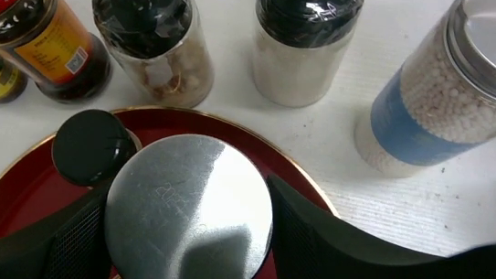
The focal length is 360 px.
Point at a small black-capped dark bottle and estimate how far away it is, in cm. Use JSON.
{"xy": [92, 146], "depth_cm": 18.1}
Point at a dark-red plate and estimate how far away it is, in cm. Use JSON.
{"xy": [22, 190], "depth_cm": 28.9}
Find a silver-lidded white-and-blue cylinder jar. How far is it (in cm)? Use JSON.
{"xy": [187, 221], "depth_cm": 11.1}
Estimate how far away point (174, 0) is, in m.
0.202
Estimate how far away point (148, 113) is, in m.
0.277
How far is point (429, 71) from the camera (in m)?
0.158
